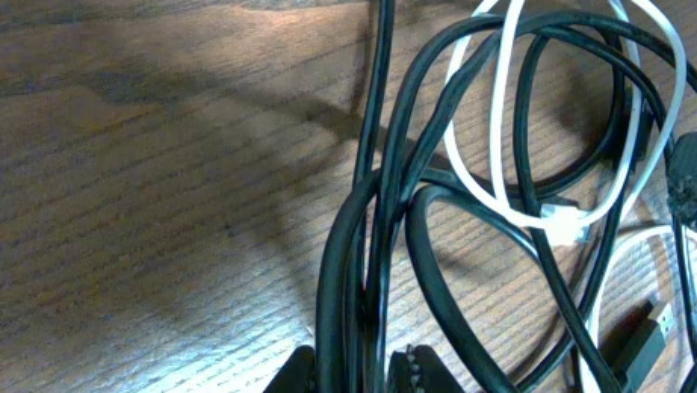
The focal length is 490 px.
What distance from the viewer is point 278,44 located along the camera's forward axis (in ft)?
0.461

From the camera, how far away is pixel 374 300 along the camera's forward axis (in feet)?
0.336

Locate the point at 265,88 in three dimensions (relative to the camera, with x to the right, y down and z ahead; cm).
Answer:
(-2.3, -3.0, 13.9)

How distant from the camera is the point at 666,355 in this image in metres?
0.200

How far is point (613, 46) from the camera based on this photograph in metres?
0.178

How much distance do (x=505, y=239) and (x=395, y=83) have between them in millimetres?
66

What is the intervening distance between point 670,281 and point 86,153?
22.2cm

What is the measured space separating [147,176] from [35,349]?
0.158ft

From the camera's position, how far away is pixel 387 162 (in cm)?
11.5

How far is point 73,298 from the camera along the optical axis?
12.0cm

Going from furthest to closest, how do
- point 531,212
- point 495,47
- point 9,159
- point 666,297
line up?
point 666,297 → point 531,212 → point 495,47 → point 9,159

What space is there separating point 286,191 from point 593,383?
0.440 feet

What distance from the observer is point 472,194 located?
0.497 ft

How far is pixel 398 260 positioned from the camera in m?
0.153

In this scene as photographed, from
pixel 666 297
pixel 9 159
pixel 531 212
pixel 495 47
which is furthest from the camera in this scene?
pixel 666 297

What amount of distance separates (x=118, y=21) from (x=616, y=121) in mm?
172

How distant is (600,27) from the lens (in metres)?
0.165

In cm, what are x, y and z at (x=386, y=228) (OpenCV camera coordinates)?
(0.8, 0.7, 10.7)

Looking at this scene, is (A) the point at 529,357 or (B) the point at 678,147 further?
(A) the point at 529,357

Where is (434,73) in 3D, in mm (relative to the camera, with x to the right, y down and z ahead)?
(28, -40, 160)

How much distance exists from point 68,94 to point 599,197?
0.179m

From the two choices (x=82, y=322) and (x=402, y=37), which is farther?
(x=402, y=37)
